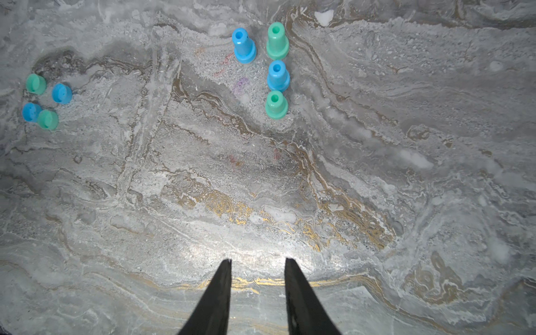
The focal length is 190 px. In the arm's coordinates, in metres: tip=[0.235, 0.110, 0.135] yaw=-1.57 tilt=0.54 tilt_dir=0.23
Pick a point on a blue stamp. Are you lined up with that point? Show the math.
Blue stamp: at (244, 46)
Going straight down, the gripper lands at: (276, 217)
Error right in the image ≈ -0.032 m
Error up in the image ≈ 0.176 m
Image right, in the arm's axes = (cos(yaw), sin(yaw)) = (cos(-1.57), sin(-1.57)) = (0.001, -1.000)
Image up, in the arm's axes = (-sin(yaw), cos(yaw)) = (1.000, 0.001)
Move = error right · image right + error up · image up = -0.032 · (0.001, -1.000) + 0.176 · (1.000, 0.001) = (0.176, 0.032) m
Target = tip + move = (0.235, 0.110) + (0.176, 0.032) = (0.411, 0.142) m
Length of the move = √(0.176² + 0.032²) = 0.179 m
Lined up (within 0.02 m)? 0.179 ≥ 0.02, so no
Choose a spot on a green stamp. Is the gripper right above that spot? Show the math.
Green stamp: at (275, 105)
Going straight down, the gripper lands at: (276, 217)
Error right in the image ≈ 0.002 m
Error up in the image ≈ 0.112 m
Image right, in the arm's axes = (cos(yaw), sin(yaw)) = (cos(-1.57), sin(-1.57)) = (0.001, -1.000)
Image up, in the arm's axes = (-sin(yaw), cos(yaw)) = (1.000, 0.001)
Move = error right · image right + error up · image up = 0.002 · (0.001, -1.000) + 0.112 · (1.000, 0.001) = (0.112, -0.002) m
Target = tip + move = (0.235, 0.110) + (0.112, -0.002) = (0.347, 0.108) m
Length of the move = √(0.112² + (-0.002)²) = 0.112 m
Lined up (within 0.02 m)? 0.112 ≥ 0.02, so no
